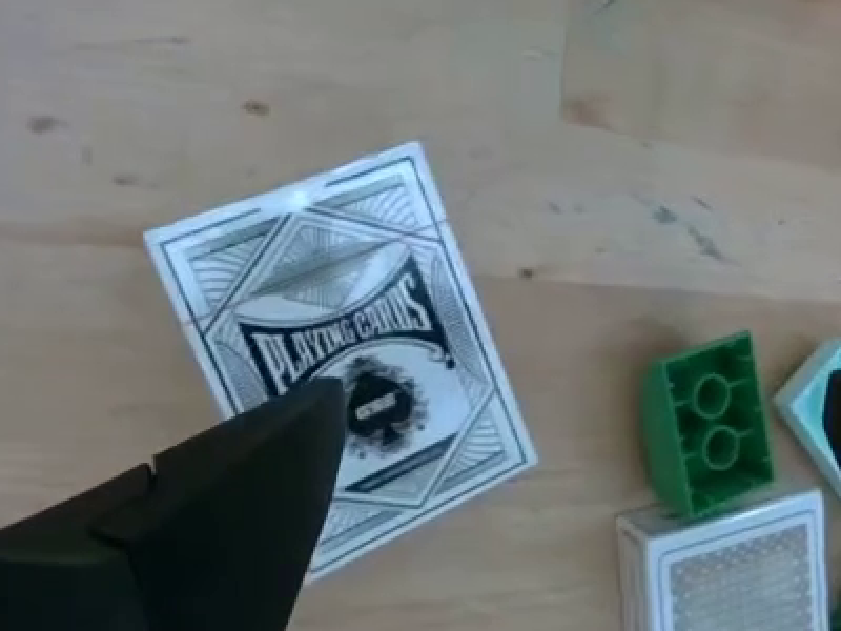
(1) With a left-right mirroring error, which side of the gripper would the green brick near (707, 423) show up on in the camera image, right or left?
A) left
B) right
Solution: A)
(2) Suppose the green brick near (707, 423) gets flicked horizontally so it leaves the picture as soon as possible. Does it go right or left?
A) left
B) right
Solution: B)
